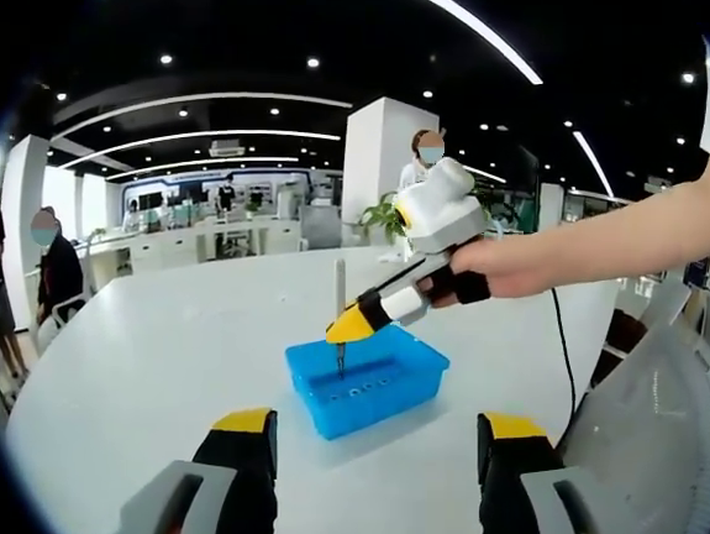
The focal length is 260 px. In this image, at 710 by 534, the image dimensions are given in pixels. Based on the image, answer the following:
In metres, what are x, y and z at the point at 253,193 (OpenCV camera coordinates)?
(-1.929, -1.405, 4.546)

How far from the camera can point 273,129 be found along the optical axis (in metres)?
4.17

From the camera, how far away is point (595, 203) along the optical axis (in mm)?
3428

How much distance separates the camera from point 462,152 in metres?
4.18

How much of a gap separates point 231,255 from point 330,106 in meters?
2.97

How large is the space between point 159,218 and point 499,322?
216.81 inches

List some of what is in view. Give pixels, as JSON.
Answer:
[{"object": "blue plastic container", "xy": [303, 380]}]

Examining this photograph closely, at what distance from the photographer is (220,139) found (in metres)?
4.15

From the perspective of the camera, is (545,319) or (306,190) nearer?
(545,319)

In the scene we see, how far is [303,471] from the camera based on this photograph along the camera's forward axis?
184mm

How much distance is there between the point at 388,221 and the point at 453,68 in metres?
2.50

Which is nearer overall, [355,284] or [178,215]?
[355,284]

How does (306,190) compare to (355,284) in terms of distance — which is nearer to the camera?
(355,284)

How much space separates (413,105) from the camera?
2828mm

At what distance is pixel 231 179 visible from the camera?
4.41 m

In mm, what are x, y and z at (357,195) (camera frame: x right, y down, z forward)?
(23, -932, 3332)

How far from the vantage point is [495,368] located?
33.8 centimetres

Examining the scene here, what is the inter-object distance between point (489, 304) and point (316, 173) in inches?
182.03
